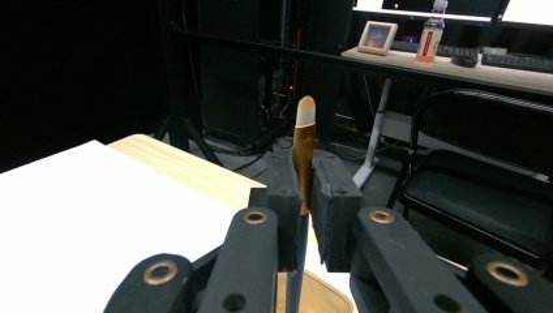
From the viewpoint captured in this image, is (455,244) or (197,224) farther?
(455,244)

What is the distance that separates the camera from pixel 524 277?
0.054 m

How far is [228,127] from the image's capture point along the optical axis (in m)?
1.747

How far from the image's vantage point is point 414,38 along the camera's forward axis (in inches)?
51.14

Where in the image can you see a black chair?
(484, 162)

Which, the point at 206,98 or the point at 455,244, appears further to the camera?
the point at 206,98

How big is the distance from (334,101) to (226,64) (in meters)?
0.731

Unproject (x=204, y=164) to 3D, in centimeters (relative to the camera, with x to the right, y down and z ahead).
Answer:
(-14.7, 1.8, 58.2)

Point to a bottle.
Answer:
(425,39)

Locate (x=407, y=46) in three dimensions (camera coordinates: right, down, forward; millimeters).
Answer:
(567, -473, 1215)

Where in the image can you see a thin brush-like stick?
[303,138]

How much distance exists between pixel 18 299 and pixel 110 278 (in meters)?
0.087

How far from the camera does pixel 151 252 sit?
1.200 ft

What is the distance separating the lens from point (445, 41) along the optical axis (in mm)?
1399

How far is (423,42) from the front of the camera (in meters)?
1.002

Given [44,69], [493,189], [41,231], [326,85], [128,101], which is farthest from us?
[326,85]

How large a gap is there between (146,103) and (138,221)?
4.524 ft

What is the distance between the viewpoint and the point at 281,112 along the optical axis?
2100mm

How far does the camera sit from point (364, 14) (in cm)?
137.0

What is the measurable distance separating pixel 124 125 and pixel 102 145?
3.543 ft
